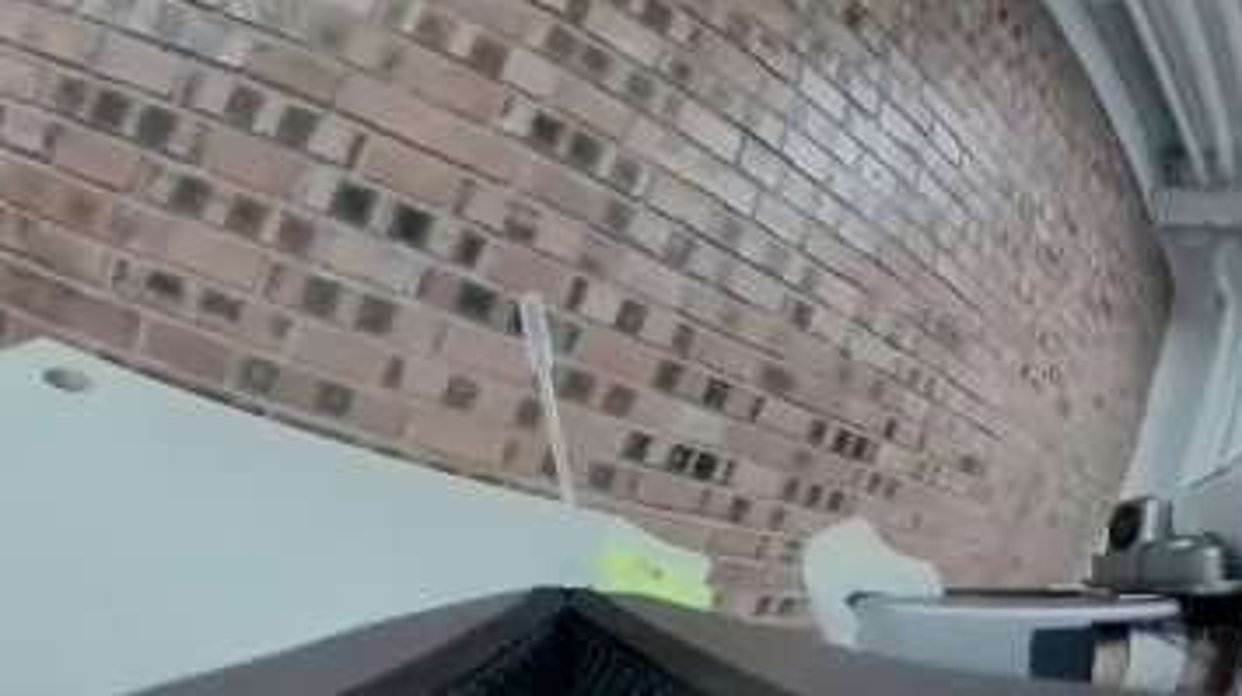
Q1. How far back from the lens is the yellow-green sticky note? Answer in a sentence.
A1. It's 50.0 centimeters away.

